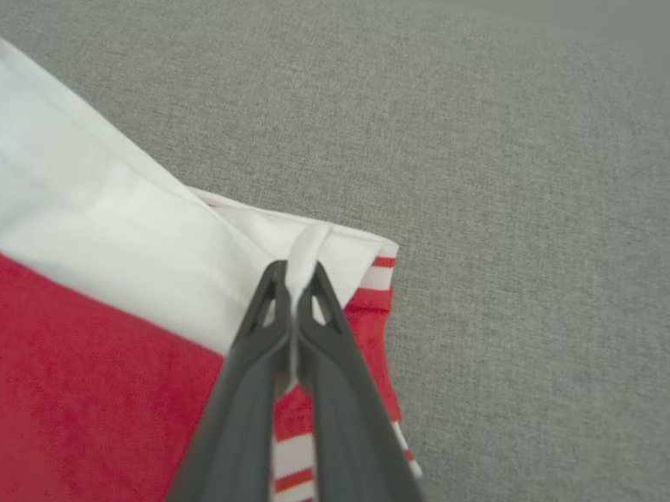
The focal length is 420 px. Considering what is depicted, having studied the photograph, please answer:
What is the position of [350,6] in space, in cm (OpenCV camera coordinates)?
(0.9, -13.9, 23.9)

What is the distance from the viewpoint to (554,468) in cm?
16.0

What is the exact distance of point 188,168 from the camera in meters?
0.174

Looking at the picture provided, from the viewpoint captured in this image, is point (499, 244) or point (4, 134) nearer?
point (4, 134)

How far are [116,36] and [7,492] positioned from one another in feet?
0.658

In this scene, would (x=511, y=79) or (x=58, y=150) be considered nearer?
(x=58, y=150)

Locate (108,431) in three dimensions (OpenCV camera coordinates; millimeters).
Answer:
(-75, 60, 133)

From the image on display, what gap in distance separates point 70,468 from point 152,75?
167 mm

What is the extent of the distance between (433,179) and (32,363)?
17.5cm

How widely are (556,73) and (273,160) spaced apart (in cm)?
16.9

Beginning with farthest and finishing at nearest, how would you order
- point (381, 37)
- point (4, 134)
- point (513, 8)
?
point (513, 8)
point (381, 37)
point (4, 134)

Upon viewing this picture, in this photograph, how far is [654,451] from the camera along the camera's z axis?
17.0 centimetres

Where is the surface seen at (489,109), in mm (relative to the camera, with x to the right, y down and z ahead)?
(76, -70, 220)

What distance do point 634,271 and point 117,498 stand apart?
21.9 centimetres

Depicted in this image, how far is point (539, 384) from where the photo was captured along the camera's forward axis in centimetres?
17.0

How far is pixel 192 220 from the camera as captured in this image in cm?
12.1

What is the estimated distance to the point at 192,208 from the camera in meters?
0.122

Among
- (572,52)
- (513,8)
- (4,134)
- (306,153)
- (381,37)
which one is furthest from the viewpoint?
(513,8)

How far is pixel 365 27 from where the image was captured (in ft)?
0.763

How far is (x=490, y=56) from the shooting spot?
0.789 ft

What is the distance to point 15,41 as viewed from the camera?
0.606 ft

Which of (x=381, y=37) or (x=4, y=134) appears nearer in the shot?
(x=4, y=134)

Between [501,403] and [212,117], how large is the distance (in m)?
0.165
